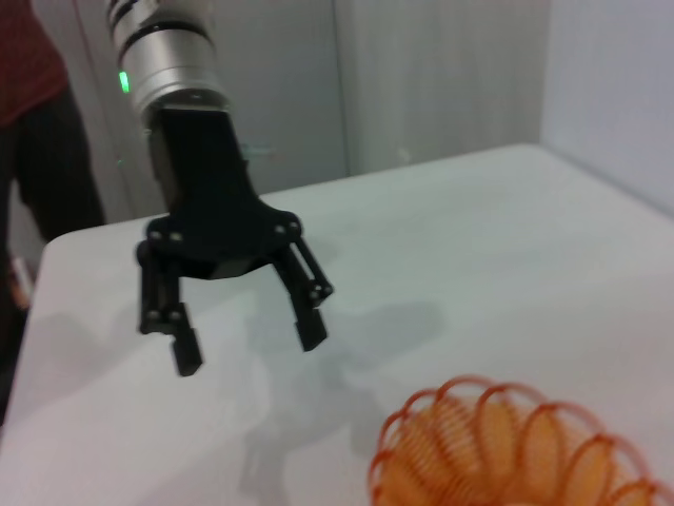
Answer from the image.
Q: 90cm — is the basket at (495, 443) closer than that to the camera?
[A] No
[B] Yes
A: B
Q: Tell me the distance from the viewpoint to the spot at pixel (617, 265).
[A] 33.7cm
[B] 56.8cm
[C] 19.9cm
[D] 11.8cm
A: B
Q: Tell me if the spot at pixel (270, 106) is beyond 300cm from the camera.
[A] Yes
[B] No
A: B
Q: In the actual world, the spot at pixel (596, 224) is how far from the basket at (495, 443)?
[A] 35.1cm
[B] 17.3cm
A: A
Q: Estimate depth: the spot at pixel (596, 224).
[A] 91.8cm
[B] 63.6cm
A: B
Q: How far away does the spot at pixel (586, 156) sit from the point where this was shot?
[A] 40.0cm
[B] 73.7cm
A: B
